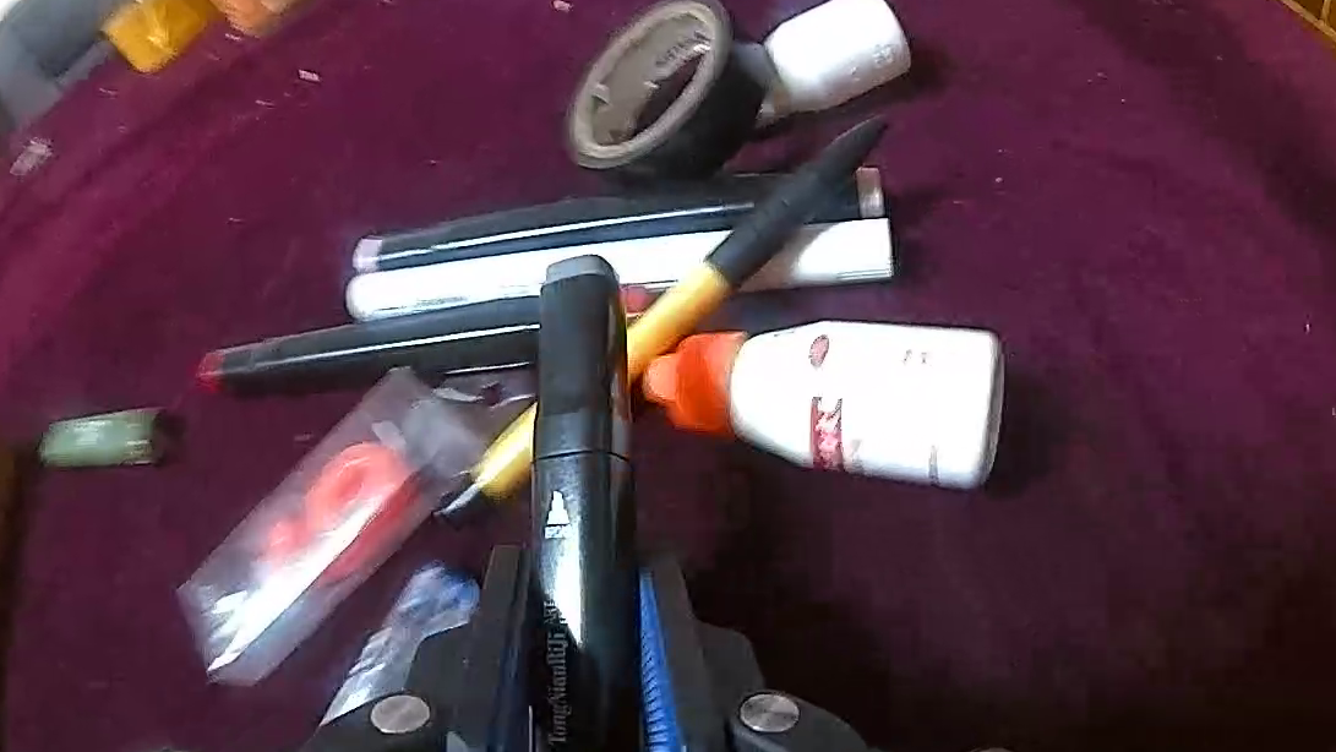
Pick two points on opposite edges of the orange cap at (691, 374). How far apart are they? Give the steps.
Physical size ~ 1.9 cm
Endpoints: (683, 428), (698, 334)
Apparent size = sqrt((698 - 683)**2 + (428 - 334)**2) = 95 px
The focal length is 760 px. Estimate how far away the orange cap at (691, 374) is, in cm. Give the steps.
Distance from the camera = focal length * physical size / apparent size = 760 * 1.9 / 95 = 15.2 cm
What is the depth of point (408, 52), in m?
0.301
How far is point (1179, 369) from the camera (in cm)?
11.8
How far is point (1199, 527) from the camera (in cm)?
10.3
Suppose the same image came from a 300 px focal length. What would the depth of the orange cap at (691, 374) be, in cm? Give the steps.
Distance from the camera = focal length * physical size / apparent size = 300 * 1.9 / 95 = 6.0 cm
